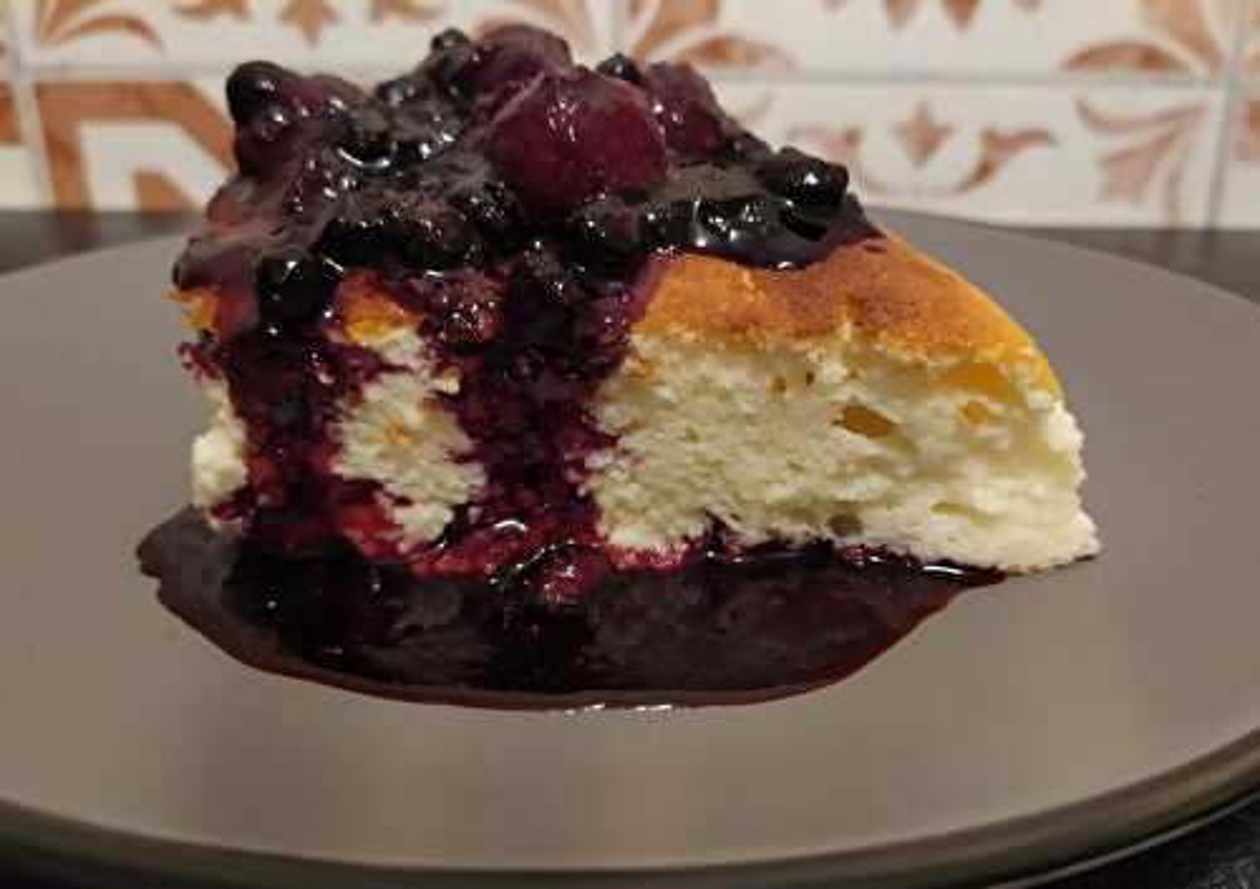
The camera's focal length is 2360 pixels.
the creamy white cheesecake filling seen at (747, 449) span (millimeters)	109
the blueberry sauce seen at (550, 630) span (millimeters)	100
